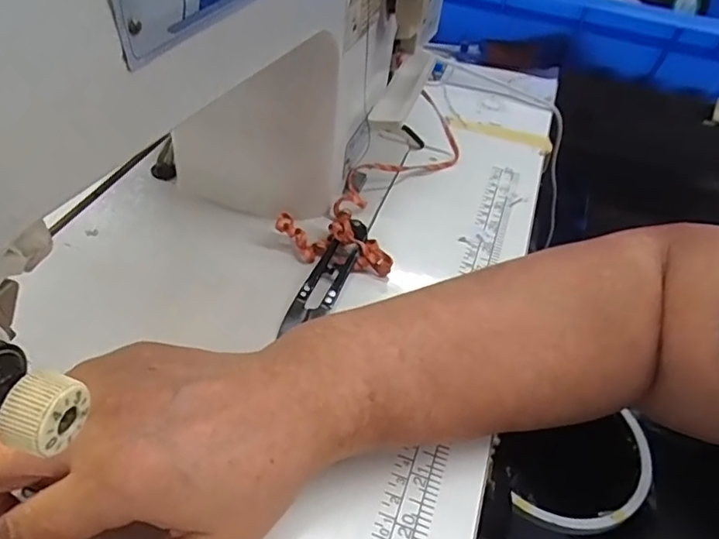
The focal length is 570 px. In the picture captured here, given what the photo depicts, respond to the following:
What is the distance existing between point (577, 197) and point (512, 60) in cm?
64.1

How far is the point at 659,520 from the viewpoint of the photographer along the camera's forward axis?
2.733ft

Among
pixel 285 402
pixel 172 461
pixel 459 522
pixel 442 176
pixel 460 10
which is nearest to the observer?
pixel 172 461

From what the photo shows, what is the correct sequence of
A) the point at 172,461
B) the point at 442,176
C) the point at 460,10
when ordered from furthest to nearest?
the point at 460,10 > the point at 442,176 > the point at 172,461

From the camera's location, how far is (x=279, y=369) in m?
0.240

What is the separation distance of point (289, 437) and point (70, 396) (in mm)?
100

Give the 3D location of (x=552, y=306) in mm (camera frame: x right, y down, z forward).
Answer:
(95, 18, 280)

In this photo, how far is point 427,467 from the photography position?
273 millimetres

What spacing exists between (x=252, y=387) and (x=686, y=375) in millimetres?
209

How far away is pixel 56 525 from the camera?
193 millimetres

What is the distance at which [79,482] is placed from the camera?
0.644 ft

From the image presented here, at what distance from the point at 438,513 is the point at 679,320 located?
151mm

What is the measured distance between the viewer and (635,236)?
1.031 feet

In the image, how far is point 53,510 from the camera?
7.65 inches

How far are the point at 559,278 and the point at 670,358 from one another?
6.7cm

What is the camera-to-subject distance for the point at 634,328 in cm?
27.9

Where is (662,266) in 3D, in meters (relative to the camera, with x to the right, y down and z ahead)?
(0.157, -0.001, 0.294)

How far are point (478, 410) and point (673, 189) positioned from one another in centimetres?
103.2

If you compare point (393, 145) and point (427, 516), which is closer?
point (427, 516)

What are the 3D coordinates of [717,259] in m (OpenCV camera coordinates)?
(0.176, -0.005, 0.279)

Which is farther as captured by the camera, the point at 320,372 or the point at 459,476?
the point at 459,476

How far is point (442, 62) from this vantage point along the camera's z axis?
22.34 inches
